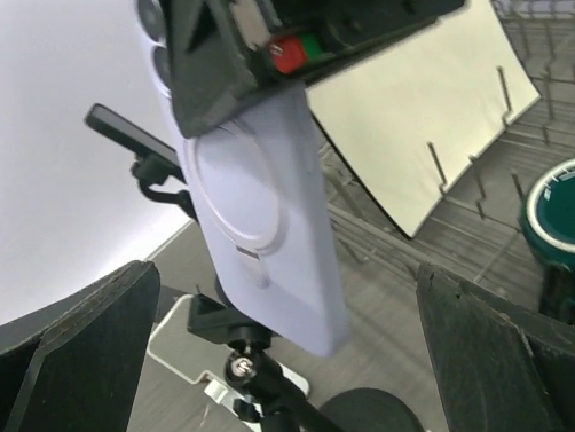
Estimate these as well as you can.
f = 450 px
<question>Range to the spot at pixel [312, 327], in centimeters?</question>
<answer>about 16.9 cm</answer>
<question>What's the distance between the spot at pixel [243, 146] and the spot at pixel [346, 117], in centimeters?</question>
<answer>about 24.0 cm</answer>
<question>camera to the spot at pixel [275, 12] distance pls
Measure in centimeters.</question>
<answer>about 7.6 cm</answer>
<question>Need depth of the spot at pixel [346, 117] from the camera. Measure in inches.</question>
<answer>about 14.7 in</answer>
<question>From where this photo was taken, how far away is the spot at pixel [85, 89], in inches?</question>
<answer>about 25.3 in</answer>
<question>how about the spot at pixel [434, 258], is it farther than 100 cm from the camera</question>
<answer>no</answer>
